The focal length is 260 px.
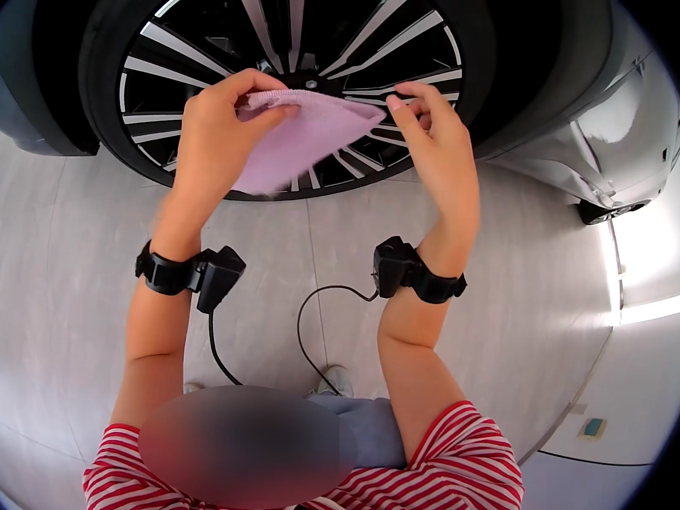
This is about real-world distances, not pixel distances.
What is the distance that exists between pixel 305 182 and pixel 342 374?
0.47m

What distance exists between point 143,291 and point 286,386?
1.532ft

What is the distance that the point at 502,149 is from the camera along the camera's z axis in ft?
1.56

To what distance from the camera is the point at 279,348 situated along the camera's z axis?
1.899 feet

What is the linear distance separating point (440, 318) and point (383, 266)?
112 mm

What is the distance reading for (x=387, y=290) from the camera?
0.909ft

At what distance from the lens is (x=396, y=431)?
8.58 inches

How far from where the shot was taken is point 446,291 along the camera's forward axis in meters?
0.25

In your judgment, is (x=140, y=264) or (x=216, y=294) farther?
(x=216, y=294)

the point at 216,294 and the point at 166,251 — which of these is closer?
the point at 166,251

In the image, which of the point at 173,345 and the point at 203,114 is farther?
the point at 173,345

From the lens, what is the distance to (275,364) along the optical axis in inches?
22.31

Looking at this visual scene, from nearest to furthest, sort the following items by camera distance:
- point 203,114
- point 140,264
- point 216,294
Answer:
point 203,114
point 140,264
point 216,294

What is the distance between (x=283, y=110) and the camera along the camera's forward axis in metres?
0.19

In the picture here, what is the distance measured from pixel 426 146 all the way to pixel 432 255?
0.10m

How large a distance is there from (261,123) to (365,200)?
0.57m

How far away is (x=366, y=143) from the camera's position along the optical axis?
1.664 feet

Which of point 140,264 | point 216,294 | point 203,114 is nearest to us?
point 203,114

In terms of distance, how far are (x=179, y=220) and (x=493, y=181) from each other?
130.3 cm

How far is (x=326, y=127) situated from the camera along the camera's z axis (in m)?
0.23

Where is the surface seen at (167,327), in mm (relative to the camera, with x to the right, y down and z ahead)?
(-176, 76, 219)

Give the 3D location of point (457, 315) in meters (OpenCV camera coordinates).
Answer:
(0.415, 0.208, 0.836)

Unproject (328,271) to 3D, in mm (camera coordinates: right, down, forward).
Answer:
(-29, 43, 666)
